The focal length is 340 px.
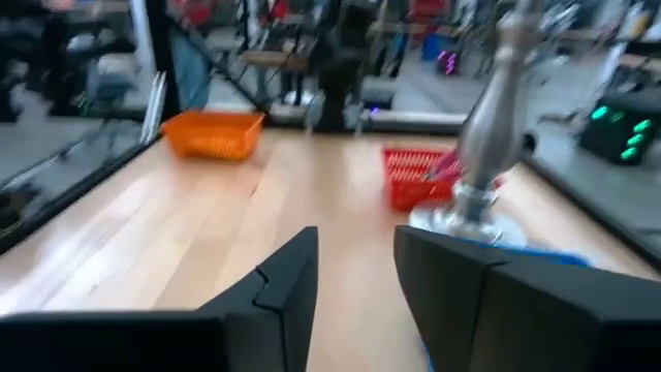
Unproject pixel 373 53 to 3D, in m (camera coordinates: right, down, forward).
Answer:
(0.072, -0.217, 0.551)

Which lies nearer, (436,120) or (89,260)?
(89,260)

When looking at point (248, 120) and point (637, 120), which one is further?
point (637, 120)

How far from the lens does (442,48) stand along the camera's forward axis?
4.149 m

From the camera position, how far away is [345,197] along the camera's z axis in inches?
19.47

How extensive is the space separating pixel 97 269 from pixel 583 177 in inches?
121.52

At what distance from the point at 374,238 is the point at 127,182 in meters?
0.378

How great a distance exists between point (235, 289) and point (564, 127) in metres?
4.324

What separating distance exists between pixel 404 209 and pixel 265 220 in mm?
187

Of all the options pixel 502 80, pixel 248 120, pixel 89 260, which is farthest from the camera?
pixel 248 120

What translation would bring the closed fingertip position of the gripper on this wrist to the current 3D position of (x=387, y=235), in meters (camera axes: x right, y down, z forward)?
(0.062, 0.043, 0.307)

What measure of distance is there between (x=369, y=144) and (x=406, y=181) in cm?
27.8

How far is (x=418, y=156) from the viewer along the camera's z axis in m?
0.532

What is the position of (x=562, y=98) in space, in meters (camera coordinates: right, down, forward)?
(2.657, -0.990, 3.797)

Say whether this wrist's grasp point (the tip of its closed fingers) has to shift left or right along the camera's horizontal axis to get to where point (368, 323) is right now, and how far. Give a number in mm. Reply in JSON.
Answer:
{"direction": "right", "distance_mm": 24}

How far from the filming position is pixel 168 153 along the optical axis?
60.8 centimetres

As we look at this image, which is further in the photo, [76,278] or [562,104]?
[562,104]

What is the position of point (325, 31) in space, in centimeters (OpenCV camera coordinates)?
(-0.5, -24.7, 53.8)

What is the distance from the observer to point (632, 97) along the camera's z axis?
267.0 centimetres

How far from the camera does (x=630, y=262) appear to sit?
1.272 ft

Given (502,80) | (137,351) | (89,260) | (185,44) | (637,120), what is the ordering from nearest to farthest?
(137,351) < (502,80) < (89,260) < (185,44) < (637,120)

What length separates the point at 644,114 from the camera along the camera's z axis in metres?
2.564

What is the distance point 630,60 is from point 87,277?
4.110 m

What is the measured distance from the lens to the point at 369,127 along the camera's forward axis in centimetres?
76.3

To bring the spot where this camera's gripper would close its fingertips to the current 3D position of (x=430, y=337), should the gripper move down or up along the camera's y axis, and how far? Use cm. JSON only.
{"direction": "down", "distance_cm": 1.8}

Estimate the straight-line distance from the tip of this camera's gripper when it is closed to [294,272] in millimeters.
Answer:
40

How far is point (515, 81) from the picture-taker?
0.976 feet
